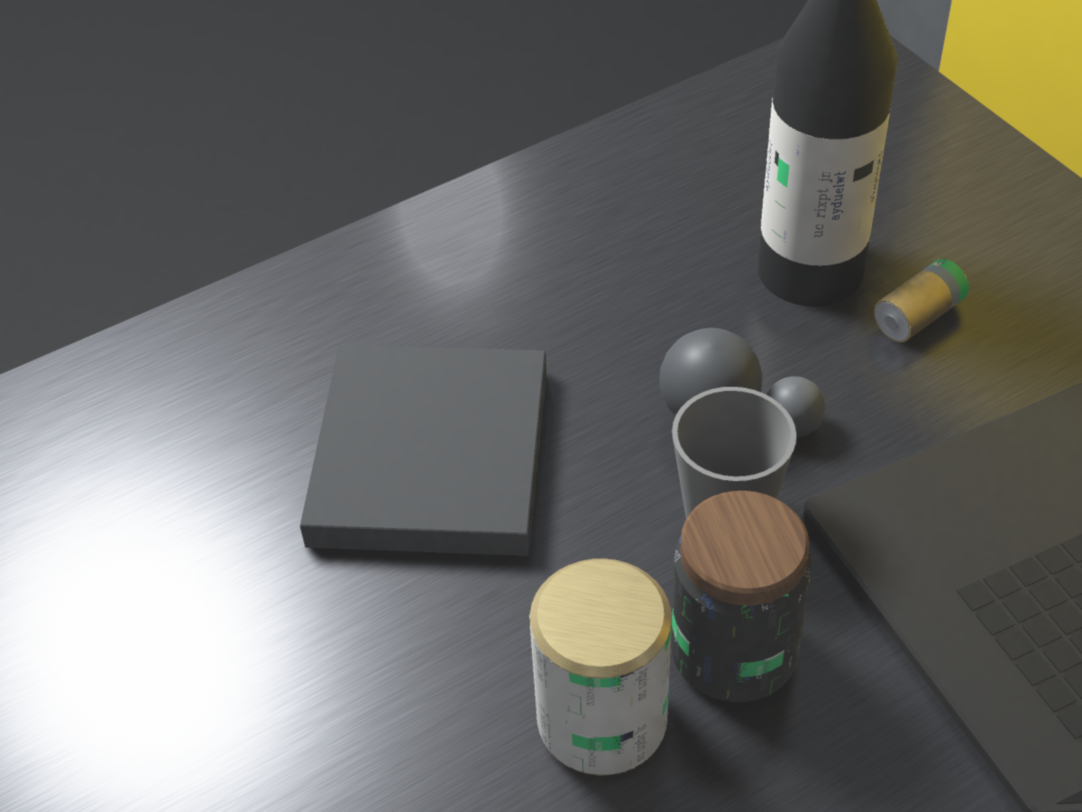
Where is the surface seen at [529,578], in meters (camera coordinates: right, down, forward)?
(-0.007, 0.106, 0.979)

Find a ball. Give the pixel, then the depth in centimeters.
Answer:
(707, 366), 100.5 centimeters

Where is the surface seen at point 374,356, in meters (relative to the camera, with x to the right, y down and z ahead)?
(-0.112, -0.033, 1.075)

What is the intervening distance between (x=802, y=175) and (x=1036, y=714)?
1.220 feet

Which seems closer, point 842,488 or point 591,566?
point 591,566

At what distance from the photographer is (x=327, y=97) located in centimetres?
282.8

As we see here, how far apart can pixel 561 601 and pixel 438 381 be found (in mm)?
265

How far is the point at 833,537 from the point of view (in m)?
0.976

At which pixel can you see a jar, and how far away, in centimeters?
[739,595], 83.6 centimeters

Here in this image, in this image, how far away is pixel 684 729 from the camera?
0.906 metres

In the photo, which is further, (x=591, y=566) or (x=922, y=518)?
(x=922, y=518)

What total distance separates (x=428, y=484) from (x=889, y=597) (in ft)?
0.952

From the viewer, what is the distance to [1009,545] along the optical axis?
96.7cm

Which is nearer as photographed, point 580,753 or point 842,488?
point 580,753

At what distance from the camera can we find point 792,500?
3.318 ft

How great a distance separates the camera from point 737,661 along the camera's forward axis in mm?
878

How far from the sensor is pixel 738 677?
0.889 metres

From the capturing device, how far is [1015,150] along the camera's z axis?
4.029ft

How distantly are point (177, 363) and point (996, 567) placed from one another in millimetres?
564
